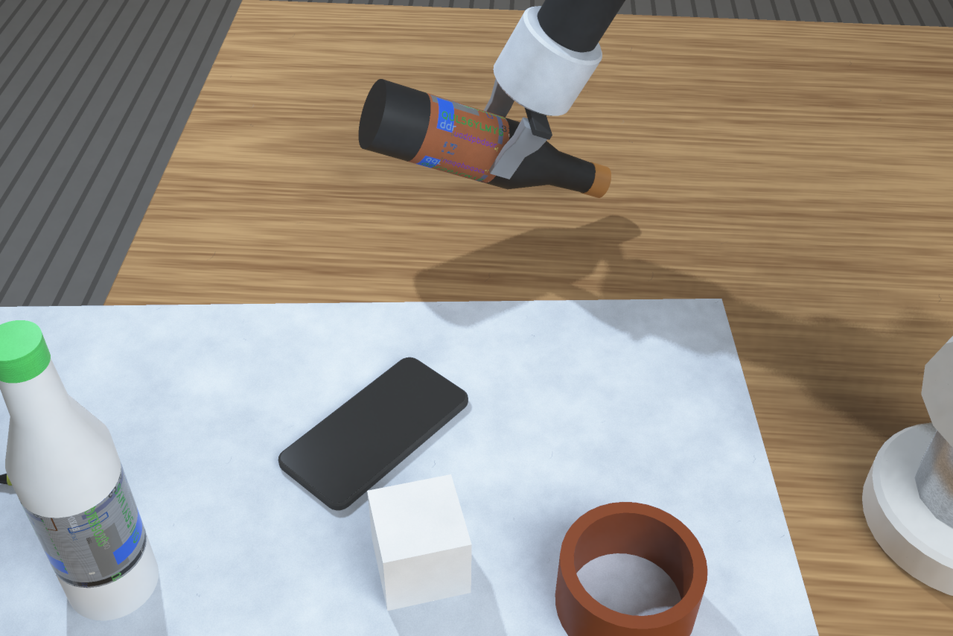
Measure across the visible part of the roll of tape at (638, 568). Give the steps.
Physical size ≈ 9.4 cm
Opposite edges: (558, 568), (706, 568)
Size in pixels = 706 − 558 = 148 px
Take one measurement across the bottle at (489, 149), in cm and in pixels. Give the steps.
Physical size ≈ 23.6 cm
Opposite edges: (362, 111), (609, 185)
Size in pixels = √((609 − 362)² + (185 − 111)²) = 258 px
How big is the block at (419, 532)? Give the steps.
Physical size ≈ 7.9 cm
Opposite edges: (409, 483), (434, 600)
Size in pixels = √((434 − 409)² + (600 − 483)²) = 120 px
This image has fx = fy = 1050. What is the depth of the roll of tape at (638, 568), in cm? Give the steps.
Depth = focal length × physical size / size in pixels = 1050 × 9.4 / 148 = 66.7 cm
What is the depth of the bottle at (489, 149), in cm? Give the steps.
Depth = focal length × physical size / size in pixels = 1050 × 23.6 / 258 = 96.0 cm
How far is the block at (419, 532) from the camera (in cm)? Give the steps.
Depth = focal length × physical size / size in pixels = 1050 × 7.9 / 120 = 69.1 cm
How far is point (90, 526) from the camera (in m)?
0.621
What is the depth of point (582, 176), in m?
0.950
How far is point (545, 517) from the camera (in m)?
0.750
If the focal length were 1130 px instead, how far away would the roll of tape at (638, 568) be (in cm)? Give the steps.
Depth = focal length × physical size / size in pixels = 1130 × 9.4 / 148 = 71.8 cm
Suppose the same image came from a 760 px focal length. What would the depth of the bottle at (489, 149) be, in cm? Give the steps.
Depth = focal length × physical size / size in pixels = 760 × 23.6 / 258 = 69.5 cm
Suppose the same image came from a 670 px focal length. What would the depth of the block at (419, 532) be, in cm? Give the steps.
Depth = focal length × physical size / size in pixels = 670 × 7.9 / 120 = 44.1 cm
